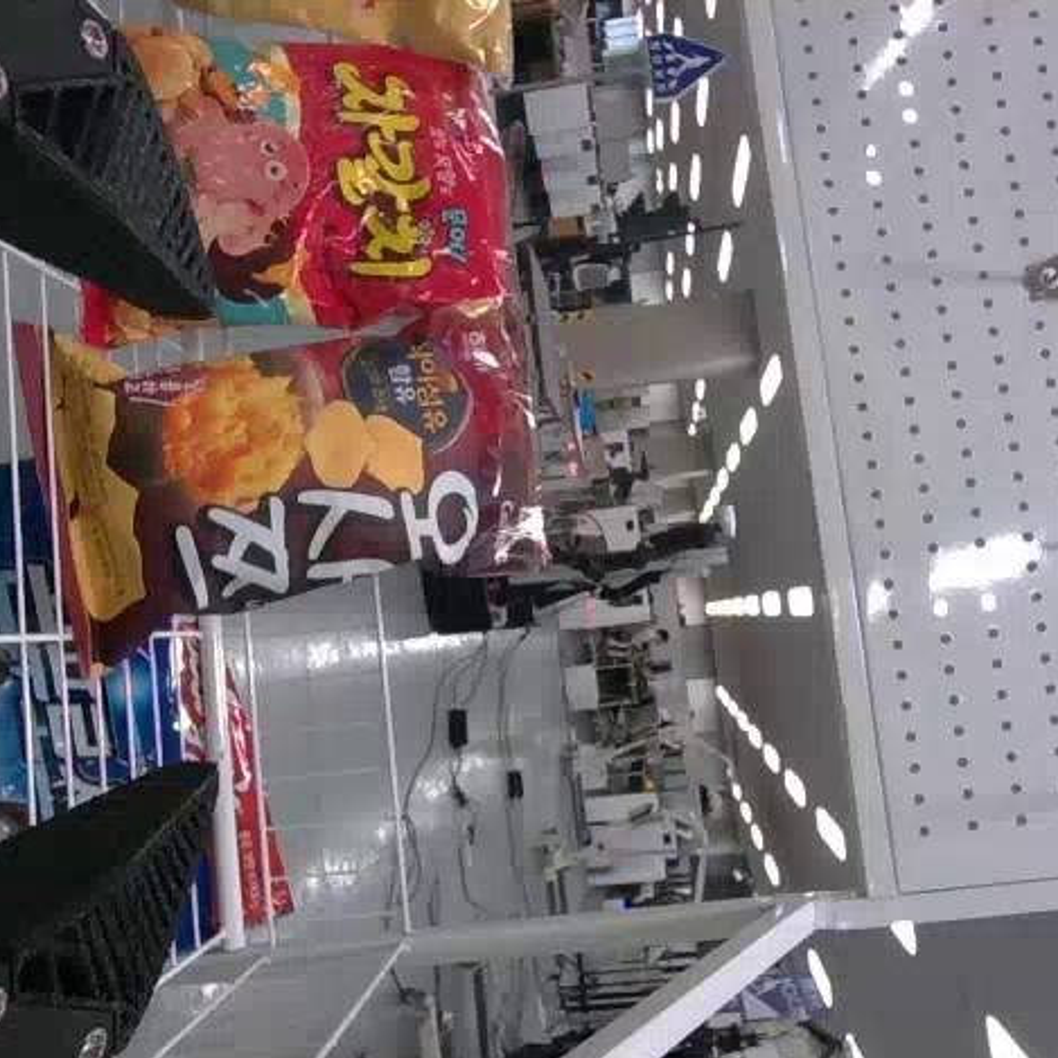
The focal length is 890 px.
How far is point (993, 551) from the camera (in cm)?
46.7
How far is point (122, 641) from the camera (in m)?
0.394
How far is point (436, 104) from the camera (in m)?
0.500
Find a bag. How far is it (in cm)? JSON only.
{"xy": [341, 163], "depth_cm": 46.9}
